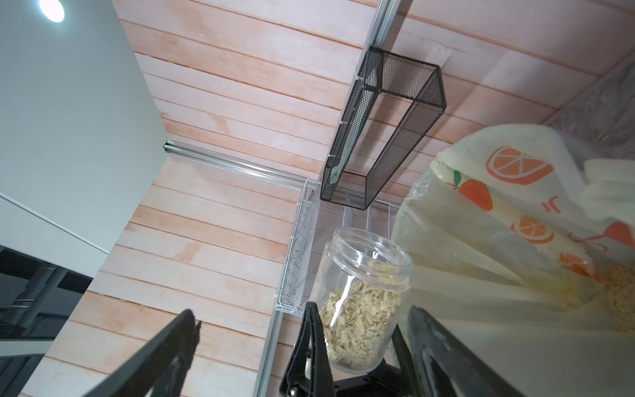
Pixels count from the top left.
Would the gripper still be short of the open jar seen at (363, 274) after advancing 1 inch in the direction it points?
yes
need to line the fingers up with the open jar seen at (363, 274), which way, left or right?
right
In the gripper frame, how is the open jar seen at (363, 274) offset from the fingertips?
1.7 inches to the right; 1.4 inches down; 2.5 inches forward
